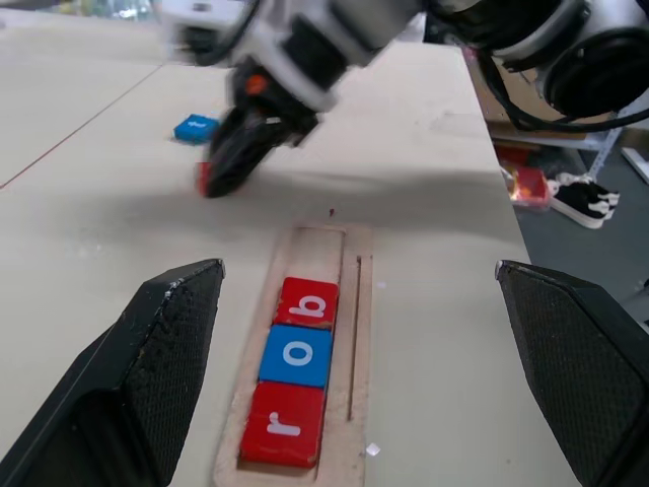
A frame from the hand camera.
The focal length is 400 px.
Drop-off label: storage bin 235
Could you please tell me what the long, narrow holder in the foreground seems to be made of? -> Pale wood
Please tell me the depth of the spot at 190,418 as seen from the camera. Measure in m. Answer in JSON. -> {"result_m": 0.079}
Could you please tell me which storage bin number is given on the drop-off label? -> Storage bin 235
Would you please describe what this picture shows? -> A robot arm reaches over a pale tabletop where red and blue lettered tiles sit in a narrow holder, with a blue tile further back and a black and white shoe on the floor to the right.
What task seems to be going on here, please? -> A robot arm seems to be placing lettered tiles in a row to spell a word.
